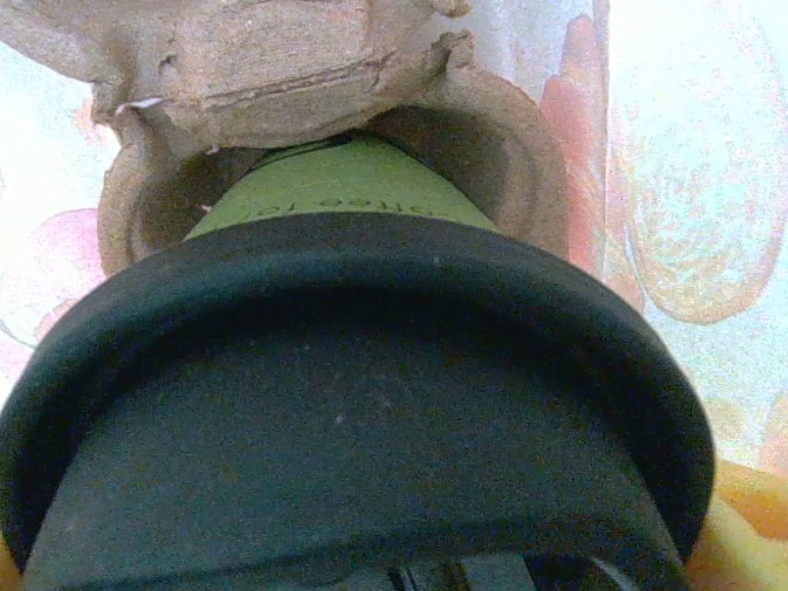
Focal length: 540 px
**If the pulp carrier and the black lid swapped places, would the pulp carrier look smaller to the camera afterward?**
No

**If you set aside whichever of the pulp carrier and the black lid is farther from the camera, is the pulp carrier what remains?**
No

